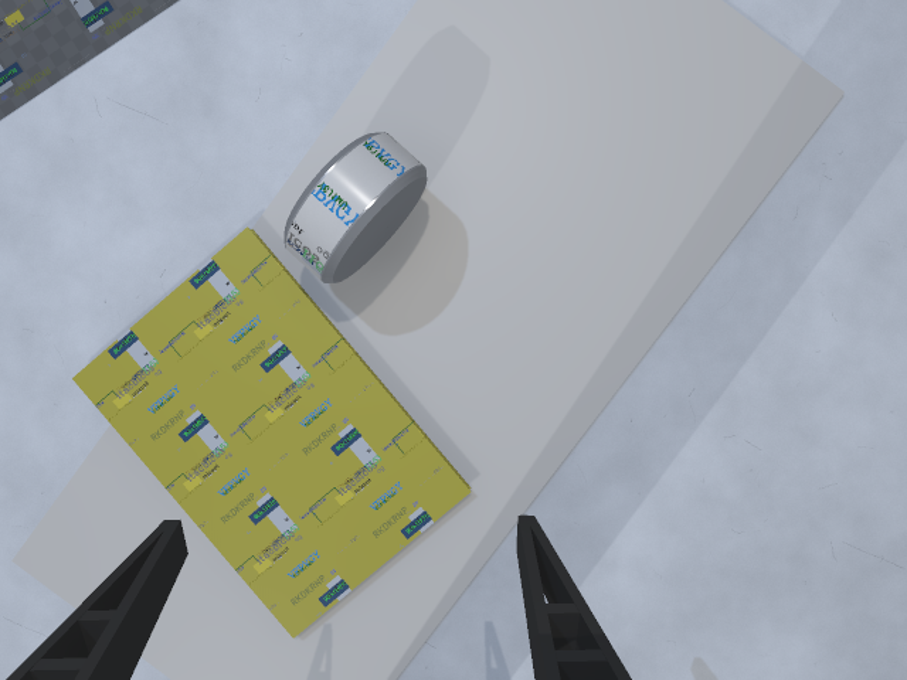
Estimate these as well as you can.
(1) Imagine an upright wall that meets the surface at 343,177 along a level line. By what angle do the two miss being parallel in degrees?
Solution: 81 degrees
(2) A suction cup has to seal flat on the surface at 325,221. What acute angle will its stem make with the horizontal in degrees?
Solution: 69 degrees
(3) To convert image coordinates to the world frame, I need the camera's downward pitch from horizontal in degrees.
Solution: 87 degrees
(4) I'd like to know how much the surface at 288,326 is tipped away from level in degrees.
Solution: 0 degrees
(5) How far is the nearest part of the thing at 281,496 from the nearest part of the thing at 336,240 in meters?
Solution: 0.024 m
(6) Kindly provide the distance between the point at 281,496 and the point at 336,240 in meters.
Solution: 0.173 m
